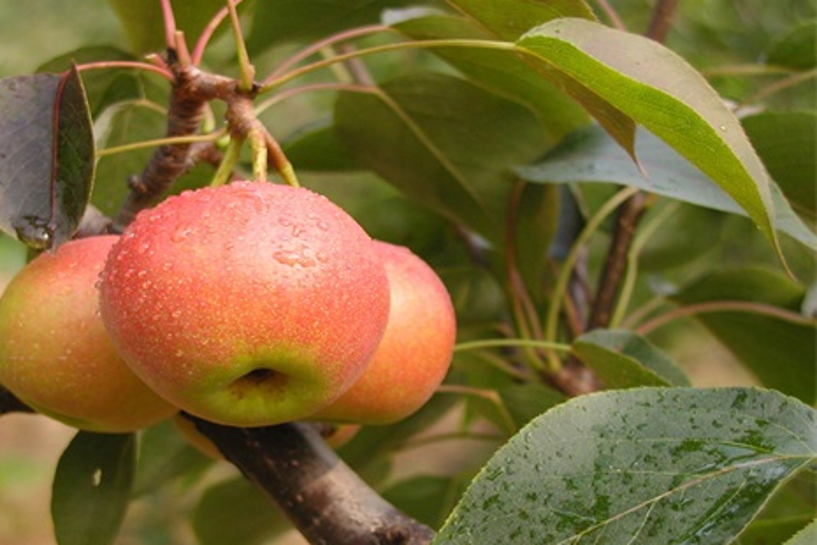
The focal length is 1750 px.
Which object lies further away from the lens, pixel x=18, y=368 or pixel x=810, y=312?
Pixel x=810, y=312

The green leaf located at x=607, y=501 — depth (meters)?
0.360 meters

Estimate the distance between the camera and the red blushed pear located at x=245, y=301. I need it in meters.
0.376 meters

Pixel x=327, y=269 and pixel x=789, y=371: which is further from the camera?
Pixel x=789, y=371

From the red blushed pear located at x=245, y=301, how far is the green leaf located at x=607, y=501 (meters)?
0.087 meters

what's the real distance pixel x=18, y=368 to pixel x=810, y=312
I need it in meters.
0.272 meters

